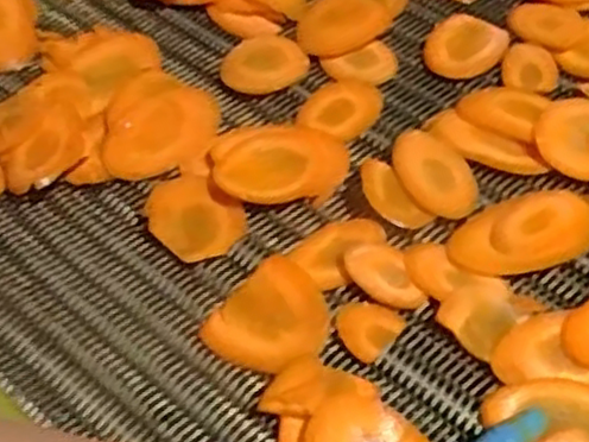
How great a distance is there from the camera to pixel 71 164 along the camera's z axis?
511 mm

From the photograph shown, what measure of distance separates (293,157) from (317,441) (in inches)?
7.16

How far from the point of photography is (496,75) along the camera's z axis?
0.54 m

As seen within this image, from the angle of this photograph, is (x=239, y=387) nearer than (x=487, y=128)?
Yes

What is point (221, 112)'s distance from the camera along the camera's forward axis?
0.54 meters

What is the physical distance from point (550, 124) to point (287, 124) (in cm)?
15.9

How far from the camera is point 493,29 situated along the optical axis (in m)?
0.57

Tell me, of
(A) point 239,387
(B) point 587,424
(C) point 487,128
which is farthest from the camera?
(C) point 487,128

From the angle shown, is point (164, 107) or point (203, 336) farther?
point (164, 107)

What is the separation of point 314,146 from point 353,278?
9.8 centimetres

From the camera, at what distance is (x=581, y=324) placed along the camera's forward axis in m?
0.41

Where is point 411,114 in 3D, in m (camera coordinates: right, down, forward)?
(0.074, -0.067, 0.528)

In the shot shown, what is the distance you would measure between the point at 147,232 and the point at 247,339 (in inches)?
3.75

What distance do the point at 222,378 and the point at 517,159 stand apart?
0.705 ft

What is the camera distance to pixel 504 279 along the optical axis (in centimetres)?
43.9

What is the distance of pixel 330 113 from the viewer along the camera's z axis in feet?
1.71

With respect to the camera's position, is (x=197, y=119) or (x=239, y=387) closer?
(x=239, y=387)

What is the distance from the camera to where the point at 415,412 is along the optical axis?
15.91 inches

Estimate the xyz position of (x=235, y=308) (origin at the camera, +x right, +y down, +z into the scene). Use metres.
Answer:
(-0.031, 0.047, 0.447)

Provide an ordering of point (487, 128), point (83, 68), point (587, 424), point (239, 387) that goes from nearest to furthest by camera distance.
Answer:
point (587, 424) → point (239, 387) → point (487, 128) → point (83, 68)

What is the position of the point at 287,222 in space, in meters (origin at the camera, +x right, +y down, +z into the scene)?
(-0.003, 0.001, 0.483)

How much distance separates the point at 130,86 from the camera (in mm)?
546

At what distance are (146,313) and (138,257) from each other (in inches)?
1.42
